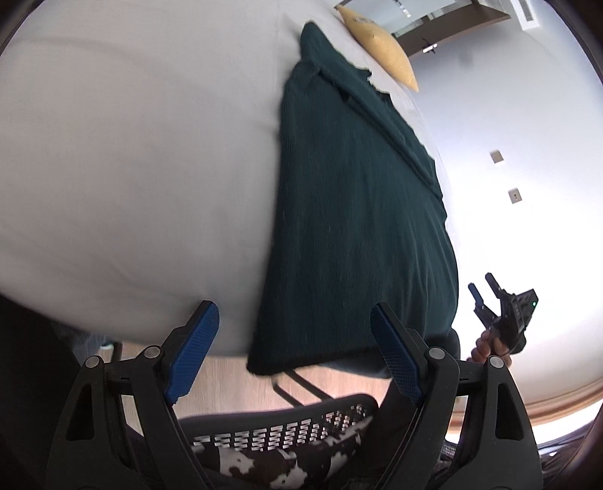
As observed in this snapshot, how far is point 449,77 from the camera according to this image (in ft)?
5.189

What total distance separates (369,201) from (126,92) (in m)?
0.257

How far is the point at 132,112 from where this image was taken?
0.108 meters

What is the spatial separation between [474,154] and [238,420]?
215.7cm

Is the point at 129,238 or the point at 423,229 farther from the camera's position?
the point at 423,229

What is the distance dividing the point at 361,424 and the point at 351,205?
36.2 centimetres

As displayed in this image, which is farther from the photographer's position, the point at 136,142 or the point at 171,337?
the point at 136,142

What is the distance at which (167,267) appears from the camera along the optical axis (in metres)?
0.110

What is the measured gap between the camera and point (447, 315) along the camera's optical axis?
35.7 centimetres

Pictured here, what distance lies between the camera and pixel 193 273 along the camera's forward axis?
0.119 m

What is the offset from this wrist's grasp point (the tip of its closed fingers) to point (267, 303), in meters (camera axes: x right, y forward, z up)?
(-0.017, 0.012, -0.001)

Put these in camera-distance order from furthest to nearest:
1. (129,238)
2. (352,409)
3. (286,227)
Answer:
(352,409) > (286,227) > (129,238)

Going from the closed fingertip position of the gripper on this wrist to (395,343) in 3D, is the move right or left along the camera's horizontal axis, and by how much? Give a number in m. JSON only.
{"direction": "right", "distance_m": 0.040}

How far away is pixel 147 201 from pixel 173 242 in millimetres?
28

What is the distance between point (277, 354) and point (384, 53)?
1.109 meters

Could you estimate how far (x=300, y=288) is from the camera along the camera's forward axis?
0.518ft

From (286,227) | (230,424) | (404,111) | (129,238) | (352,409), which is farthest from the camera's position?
(404,111)

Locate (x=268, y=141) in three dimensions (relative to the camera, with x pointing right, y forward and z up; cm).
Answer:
(-2.3, 18.5, 8.8)

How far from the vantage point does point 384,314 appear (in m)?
0.097

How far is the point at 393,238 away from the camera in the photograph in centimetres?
26.4

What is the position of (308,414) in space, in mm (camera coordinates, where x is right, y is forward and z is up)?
(20, 285, -253)

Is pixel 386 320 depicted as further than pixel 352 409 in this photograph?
No

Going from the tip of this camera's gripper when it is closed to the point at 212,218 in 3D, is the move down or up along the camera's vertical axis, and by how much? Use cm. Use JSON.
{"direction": "up", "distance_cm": 5.2}

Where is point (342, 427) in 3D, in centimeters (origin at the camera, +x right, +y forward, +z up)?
(7.5, 29.1, -29.6)

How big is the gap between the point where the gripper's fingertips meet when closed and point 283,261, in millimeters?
36

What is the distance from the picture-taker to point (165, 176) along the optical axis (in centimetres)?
12.0

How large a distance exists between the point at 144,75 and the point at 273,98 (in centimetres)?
13.0
